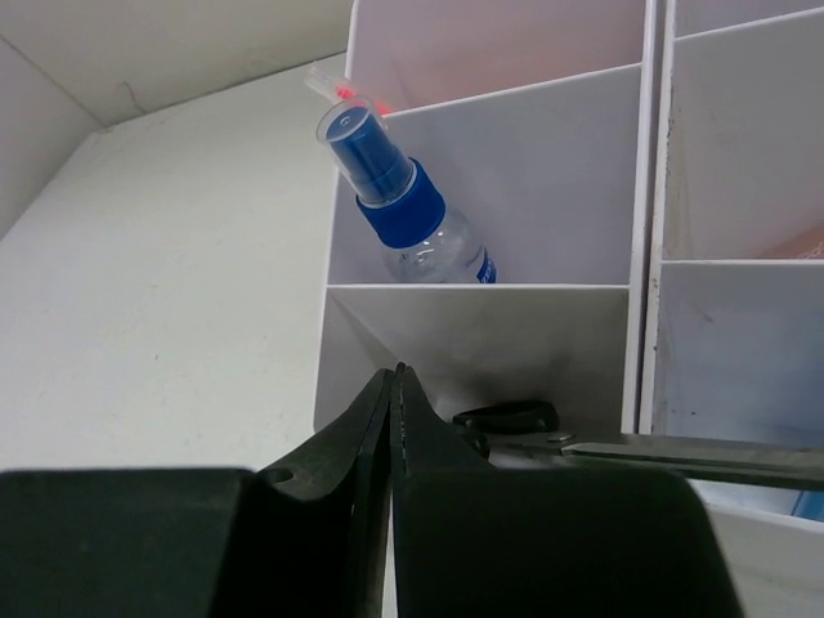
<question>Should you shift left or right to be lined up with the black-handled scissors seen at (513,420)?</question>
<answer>right</answer>
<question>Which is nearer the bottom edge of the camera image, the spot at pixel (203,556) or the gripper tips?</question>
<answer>the spot at pixel (203,556)</answer>
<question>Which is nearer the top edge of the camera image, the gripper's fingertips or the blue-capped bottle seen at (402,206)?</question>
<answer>the blue-capped bottle seen at (402,206)</answer>
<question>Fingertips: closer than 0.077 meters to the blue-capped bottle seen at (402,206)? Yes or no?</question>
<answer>yes</answer>
